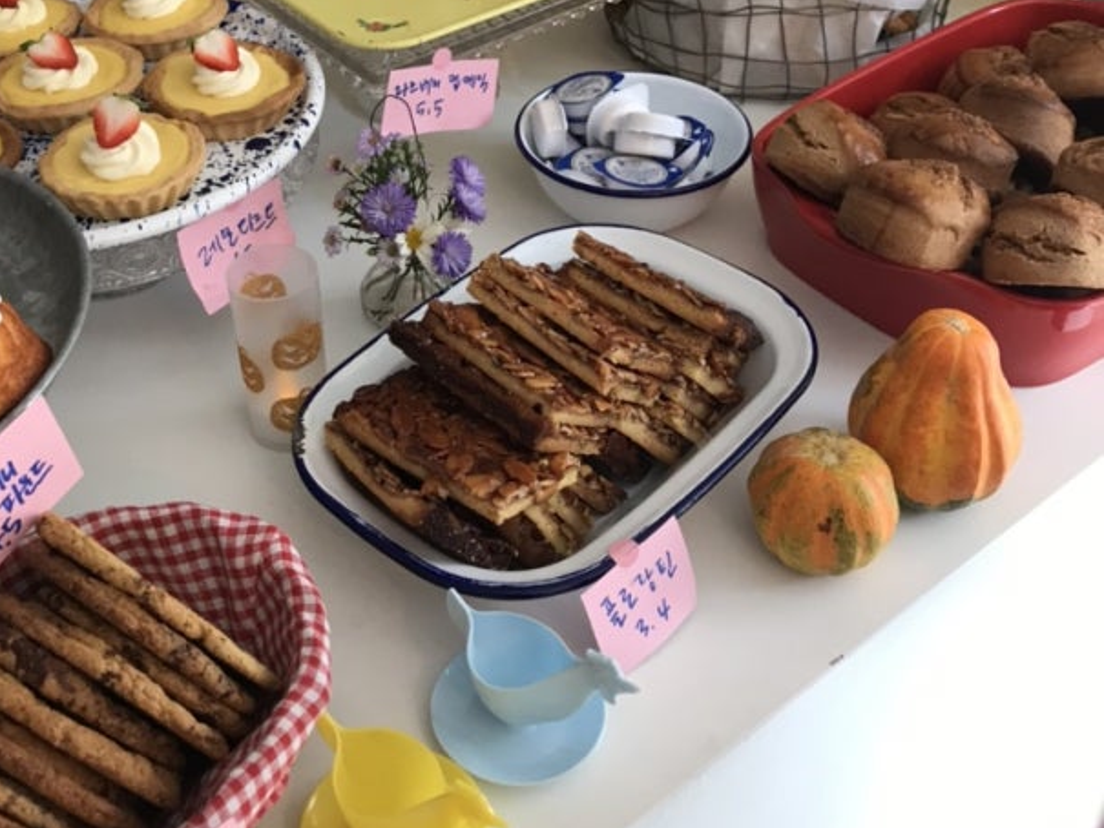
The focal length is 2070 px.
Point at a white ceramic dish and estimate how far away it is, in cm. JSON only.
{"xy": [652, 493], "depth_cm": 107.4}
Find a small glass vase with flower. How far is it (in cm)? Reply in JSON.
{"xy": [404, 217], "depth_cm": 118.4}
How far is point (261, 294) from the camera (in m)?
1.137
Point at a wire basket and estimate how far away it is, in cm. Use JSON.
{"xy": [803, 15], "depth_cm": 132.9}
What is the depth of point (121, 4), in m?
1.361
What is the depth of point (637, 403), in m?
1.098
